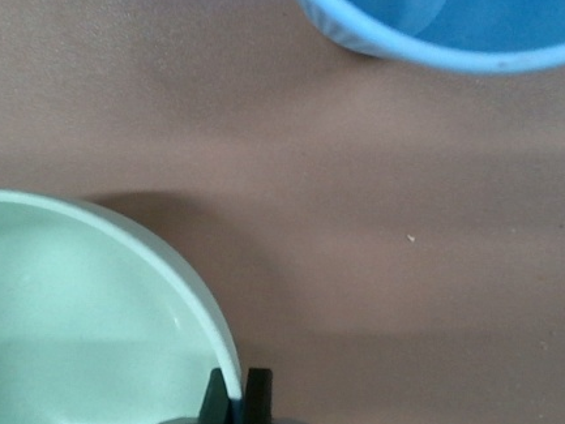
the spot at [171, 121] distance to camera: 7 inches
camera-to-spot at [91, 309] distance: 7 inches
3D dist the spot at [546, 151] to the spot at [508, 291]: 2 inches
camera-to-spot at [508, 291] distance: 8 inches
